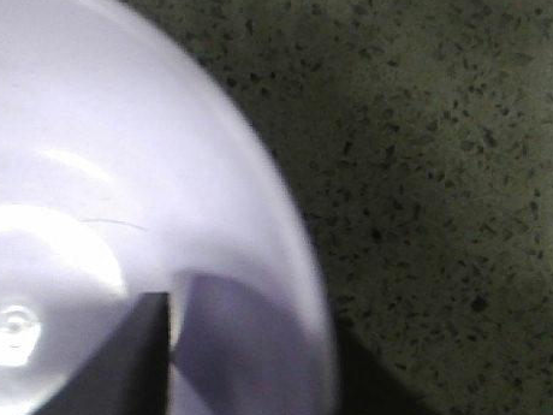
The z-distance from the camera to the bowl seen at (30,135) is 4.5 in.
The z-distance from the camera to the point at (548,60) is 5.6 in.
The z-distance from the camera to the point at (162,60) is 3.3 in.
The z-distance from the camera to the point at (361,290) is 5.6 in.
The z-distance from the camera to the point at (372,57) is 5.6 in.
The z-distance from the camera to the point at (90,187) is 4.7 in.
